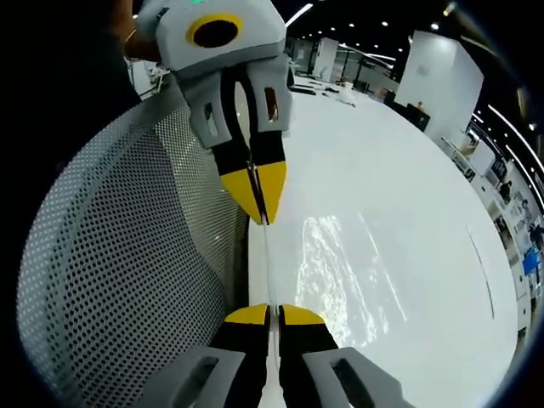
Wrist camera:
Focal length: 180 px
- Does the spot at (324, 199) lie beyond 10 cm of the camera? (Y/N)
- Y
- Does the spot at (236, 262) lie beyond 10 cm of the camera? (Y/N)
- Y
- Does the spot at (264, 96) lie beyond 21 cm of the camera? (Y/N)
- N
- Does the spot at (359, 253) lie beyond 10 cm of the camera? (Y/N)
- Y
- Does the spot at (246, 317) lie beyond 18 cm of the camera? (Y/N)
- N
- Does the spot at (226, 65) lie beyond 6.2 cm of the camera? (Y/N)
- Y
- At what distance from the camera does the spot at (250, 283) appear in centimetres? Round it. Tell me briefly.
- The spot at (250, 283) is at a depth of 17 cm.
